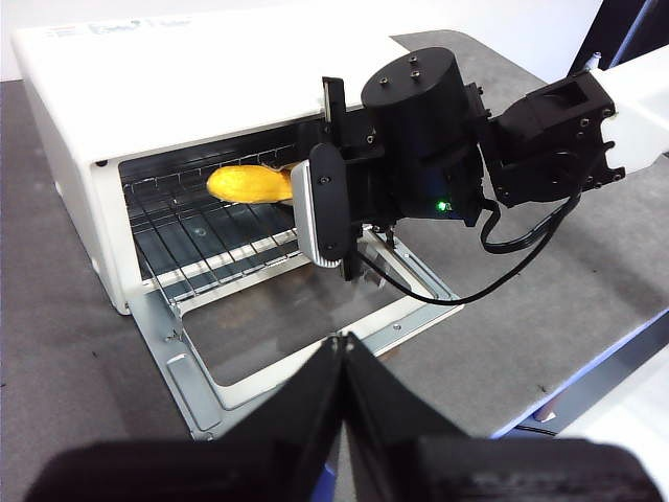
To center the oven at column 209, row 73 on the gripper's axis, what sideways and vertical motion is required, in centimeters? left: 11.4; up: 7.1
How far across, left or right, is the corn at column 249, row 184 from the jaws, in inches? left: 2.9
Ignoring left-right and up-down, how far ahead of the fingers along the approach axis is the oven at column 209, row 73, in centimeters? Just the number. 32.9
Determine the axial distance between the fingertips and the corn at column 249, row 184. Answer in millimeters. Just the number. 262
